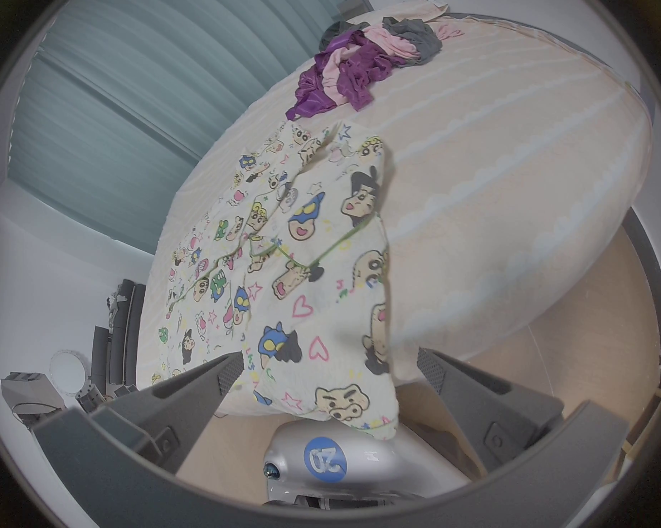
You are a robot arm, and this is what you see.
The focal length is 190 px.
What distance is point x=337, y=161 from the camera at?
21.9 cm
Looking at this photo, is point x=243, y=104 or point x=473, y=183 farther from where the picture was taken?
Point x=243, y=104
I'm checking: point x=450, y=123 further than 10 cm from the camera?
Yep
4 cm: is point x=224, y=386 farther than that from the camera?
Yep
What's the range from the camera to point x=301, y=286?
17.2 cm
